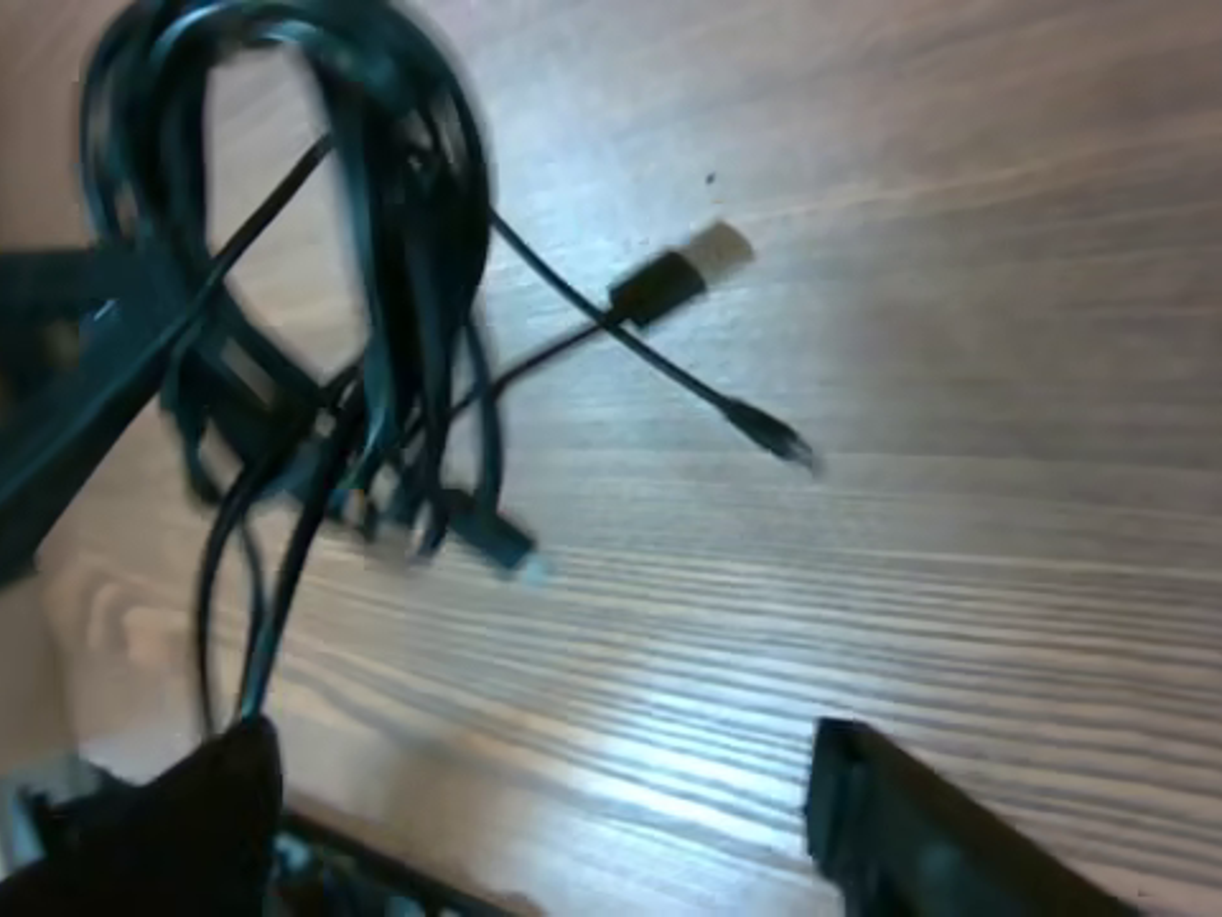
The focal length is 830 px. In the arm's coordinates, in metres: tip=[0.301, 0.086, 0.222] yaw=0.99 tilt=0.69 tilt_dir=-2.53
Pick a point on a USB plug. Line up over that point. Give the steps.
USB plug: pixel (709, 255)
Spot straight below the gripper: (989, 456)
Gap right in the picture ≈ -0.109 m
Gap up in the picture ≈ 0.069 m
Picture right, in the arm's axes = (cos(yaw), sin(yaw)) = (cos(0.99), sin(0.99)) = (0.549, 0.836)
Picture up, in the arm's axes = (-sin(yaw), cos(yaw)) = (-0.836, 0.549)
Move = gap right · picture right + gap up · picture up = -0.109 · (0.549, 0.836) + 0.069 · (-0.836, 0.549) = (-0.118, -0.053) m
Goal = tip + move = (0.301, 0.086) + (-0.118, -0.053) = (0.183, 0.033) m
Length of the move = √((-0.118)² + (-0.053)²) = 0.129 m
Lined up before moving (within 0.02 m)? 0.129 ≥ 0.02, so no
